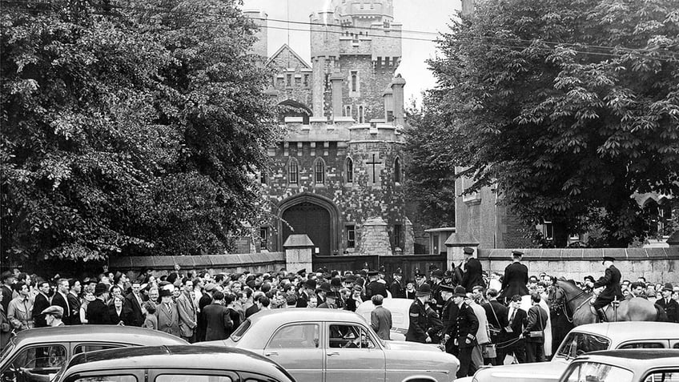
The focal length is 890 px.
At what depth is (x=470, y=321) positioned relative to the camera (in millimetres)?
14086

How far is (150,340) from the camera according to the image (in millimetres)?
10016

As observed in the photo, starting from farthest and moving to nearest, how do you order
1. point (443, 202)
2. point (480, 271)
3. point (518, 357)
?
1. point (443, 202)
2. point (480, 271)
3. point (518, 357)

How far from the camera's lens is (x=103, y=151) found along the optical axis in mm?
22438

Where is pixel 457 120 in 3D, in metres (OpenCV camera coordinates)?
(4.36, -2.60, 32.91)

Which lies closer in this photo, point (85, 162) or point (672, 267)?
point (85, 162)

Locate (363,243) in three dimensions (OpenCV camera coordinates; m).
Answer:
(1.60, 3.53, 60.44)

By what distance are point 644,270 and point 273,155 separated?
3682 cm

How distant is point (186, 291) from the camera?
54.1ft

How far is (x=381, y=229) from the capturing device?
60.6 m

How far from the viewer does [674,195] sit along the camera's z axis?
1196 inches

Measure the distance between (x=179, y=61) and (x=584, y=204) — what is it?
14505 millimetres

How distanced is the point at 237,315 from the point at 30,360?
5.70 metres

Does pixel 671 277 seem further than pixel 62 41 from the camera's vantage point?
Yes

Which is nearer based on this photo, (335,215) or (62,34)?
(62,34)

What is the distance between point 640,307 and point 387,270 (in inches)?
710

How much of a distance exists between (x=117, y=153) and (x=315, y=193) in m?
38.1

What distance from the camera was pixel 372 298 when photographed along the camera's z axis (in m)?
14.5

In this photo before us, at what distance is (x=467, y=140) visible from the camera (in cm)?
3369

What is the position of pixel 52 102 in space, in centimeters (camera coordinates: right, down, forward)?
(-705, -218, 2188)

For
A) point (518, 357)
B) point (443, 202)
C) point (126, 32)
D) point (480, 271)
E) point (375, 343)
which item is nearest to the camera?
point (375, 343)

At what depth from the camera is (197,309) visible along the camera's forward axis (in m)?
16.8

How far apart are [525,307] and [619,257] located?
10776mm
